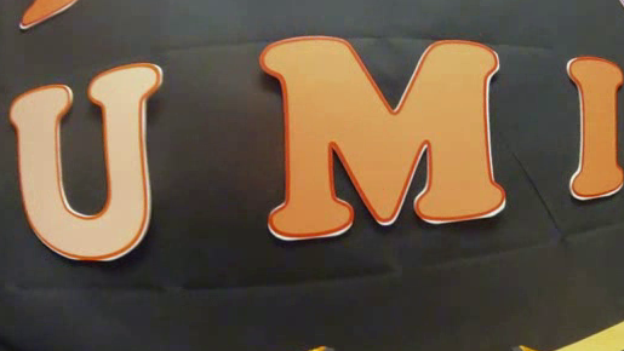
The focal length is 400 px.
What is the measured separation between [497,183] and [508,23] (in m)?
0.340

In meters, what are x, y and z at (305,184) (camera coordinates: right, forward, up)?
(-0.009, 0.566, -0.015)

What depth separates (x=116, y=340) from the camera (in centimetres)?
59.2

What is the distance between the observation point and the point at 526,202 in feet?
1.947

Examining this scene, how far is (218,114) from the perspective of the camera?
571mm

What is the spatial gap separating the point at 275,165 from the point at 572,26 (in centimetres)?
65.7

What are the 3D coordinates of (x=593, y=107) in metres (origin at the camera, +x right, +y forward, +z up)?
(0.532, 0.595, 0.162)

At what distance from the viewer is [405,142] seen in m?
0.561

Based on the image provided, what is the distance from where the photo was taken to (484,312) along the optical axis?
595mm

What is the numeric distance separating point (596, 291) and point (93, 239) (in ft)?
3.204

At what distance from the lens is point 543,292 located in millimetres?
605

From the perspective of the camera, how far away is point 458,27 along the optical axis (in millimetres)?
580

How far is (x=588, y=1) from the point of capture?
0.607m

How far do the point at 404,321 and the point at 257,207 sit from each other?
0.317m

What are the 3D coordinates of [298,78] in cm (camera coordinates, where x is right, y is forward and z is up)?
(-2.5, 56.3, 16.3)

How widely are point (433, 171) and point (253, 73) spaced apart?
32.2cm

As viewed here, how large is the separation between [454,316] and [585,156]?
427 millimetres

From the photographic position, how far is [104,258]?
58.4cm
